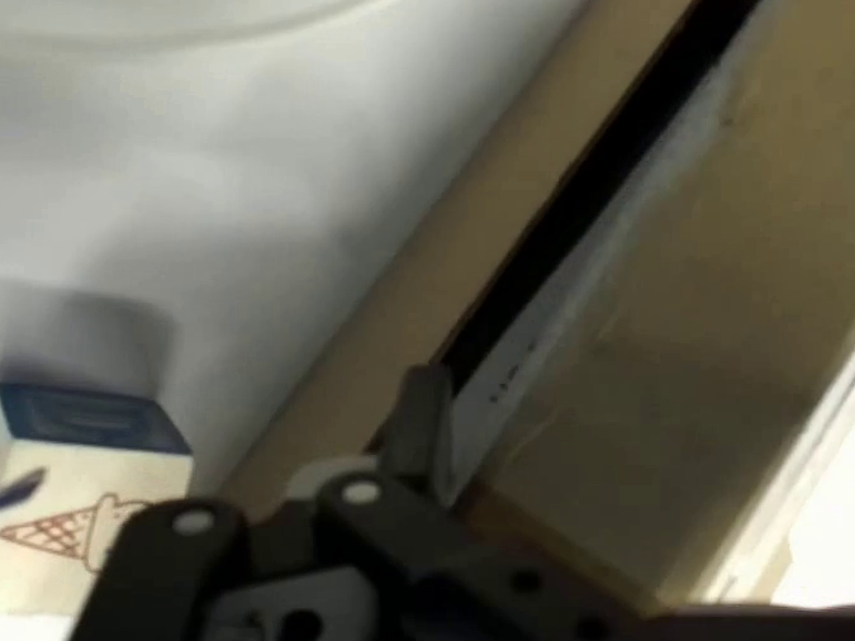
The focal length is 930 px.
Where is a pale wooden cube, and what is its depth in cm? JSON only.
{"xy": [104, 442], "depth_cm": 15.7}
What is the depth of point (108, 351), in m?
0.181
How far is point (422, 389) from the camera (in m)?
0.143
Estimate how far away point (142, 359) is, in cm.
18.5
